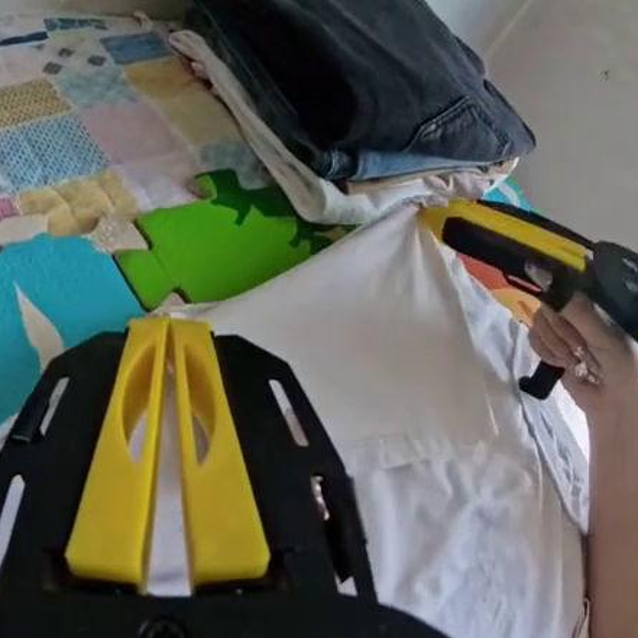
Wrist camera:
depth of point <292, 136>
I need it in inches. About 13 inches.
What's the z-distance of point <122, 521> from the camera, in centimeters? About 6 centimeters.
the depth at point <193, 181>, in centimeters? About 32 centimeters.
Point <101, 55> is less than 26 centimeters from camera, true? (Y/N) N.
